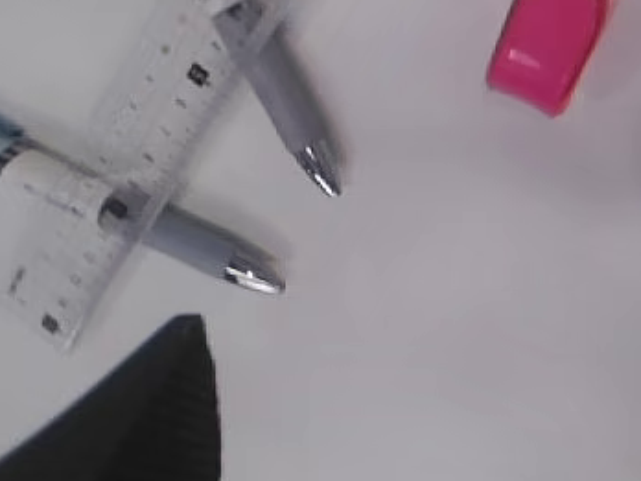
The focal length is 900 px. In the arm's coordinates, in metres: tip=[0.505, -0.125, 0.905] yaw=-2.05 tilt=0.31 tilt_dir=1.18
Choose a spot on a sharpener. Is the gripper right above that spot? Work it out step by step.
Sharpener: pixel (551, 41)
Spot straight below the gripper: (542, 106)
Offset right in the image ≈ 0.002 m
Offset up in the image ≈ 0.016 m
Image right, in the arm's axes = (cos(yaw), sin(yaw)) = (cos(-2.05), sin(-2.05)) = (-0.461, -0.887)
Image up, in the arm's axes = (-sin(yaw), cos(yaw)) = (0.887, -0.461)
Move = offset right * image right + offset up * image up = 0.002 * (-0.461, -0.887) + 0.016 * (0.887, -0.461) = (0.013, -0.009) m
Goal = tip + move = (0.505, -0.125) + (0.013, -0.009) = (0.518, -0.134) m
Length of the move = sqrt(0.013^2 + (-0.009)^2) = 0.016 m
Lined up (within 0.02 m)? 0.016 < 0.02, so yes
